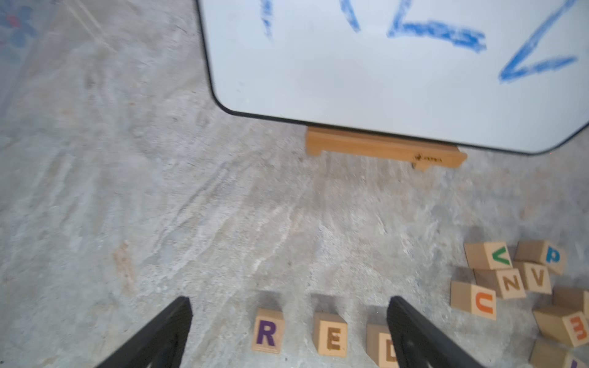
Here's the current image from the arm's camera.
So how far away from us is the spot at <312, 263> in this picture?
(A) 0.26 meters
(B) 0.15 meters
A
Is the spot at <423, 321> in front of the spot at <121, 247>, as seen from the camera?
(A) No
(B) Yes
B
Which is at a greater distance from the camera, the spot at <318, 236> or the spot at <401, 83>?
(A) the spot at <401, 83>
(B) the spot at <318, 236>
B
Distance, the spot at <401, 83> to the spot at <318, 236>?
(A) 0.09 meters
(B) 0.18 meters
(C) 0.37 meters
(D) 0.05 meters
B
Estimate the distance between the camera and the spot at <145, 241>.
(A) 0.06 meters
(B) 0.52 meters
(C) 0.25 meters
(D) 0.12 meters
C
